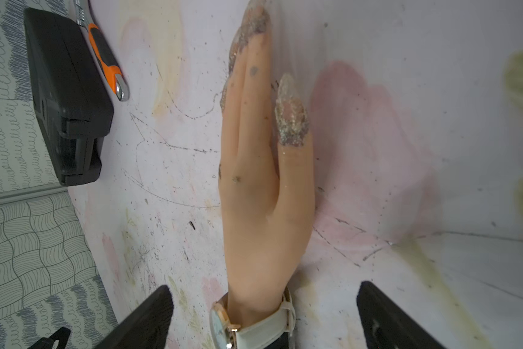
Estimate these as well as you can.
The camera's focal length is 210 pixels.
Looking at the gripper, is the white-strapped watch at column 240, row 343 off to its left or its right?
Left for the white-strapped watch at column 240, row 343.
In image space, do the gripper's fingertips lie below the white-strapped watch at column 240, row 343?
No.
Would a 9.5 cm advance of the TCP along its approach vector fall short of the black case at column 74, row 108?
yes
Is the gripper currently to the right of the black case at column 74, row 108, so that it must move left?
yes
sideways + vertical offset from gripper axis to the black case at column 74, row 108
It's 267 mm left and 42 mm up in the gripper's frame.
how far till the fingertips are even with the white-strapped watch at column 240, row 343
Estimated 5 mm.
